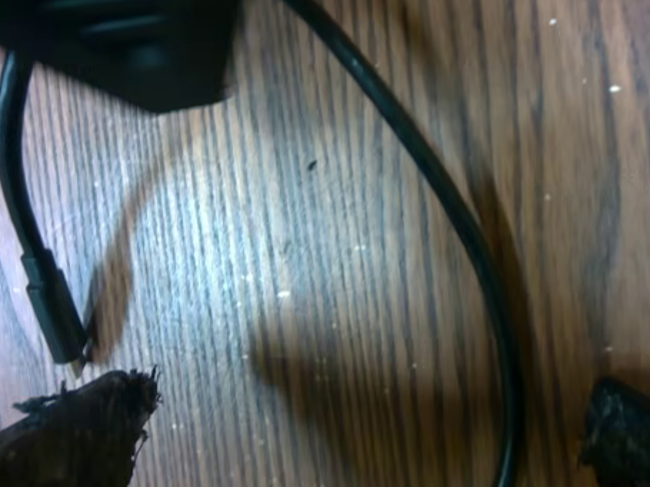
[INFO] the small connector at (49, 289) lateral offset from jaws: Left 8.5 cm.
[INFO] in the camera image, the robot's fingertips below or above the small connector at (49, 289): Below.
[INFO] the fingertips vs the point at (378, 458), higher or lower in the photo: Higher.
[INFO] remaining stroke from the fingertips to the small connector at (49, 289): 3.2 cm.
